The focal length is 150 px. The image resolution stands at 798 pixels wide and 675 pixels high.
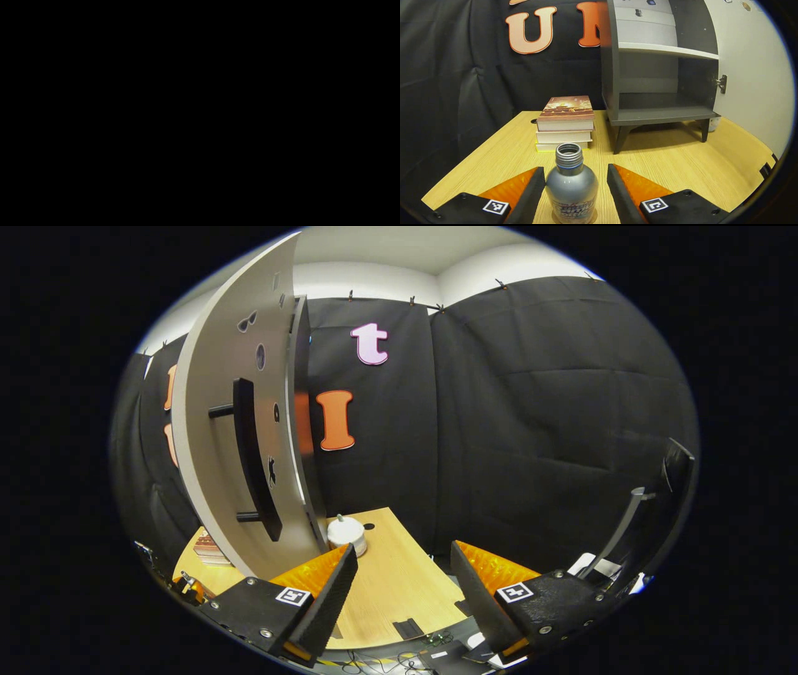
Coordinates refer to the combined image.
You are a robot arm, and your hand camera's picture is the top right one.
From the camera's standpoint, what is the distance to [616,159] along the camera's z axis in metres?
0.412

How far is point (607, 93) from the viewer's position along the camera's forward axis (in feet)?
1.443

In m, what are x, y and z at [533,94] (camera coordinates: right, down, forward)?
(-0.385, -0.113, 0.797)

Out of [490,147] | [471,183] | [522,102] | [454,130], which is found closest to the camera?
[471,183]

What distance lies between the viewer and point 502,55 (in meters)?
0.688

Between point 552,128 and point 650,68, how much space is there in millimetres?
478

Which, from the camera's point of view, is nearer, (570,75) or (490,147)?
(490,147)

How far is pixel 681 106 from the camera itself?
0.451m

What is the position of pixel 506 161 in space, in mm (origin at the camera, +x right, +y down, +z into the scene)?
(-276, 184, 365)

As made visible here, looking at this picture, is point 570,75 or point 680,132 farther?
point 570,75

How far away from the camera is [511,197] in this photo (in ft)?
0.243

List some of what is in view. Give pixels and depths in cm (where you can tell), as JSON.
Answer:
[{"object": "round tan coaster", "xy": [557, 222]}, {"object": "grey cabinet", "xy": [648, 110], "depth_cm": 42.8}, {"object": "wooden table", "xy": [671, 165], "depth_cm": 36.5}, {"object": "silver bottle", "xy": [571, 192]}]

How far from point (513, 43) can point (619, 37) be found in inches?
23.76

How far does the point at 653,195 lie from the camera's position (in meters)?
0.087

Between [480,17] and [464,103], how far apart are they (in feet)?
2.157

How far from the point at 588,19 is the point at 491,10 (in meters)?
0.687

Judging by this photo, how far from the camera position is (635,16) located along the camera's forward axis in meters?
0.511

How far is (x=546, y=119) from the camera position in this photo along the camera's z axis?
417 mm
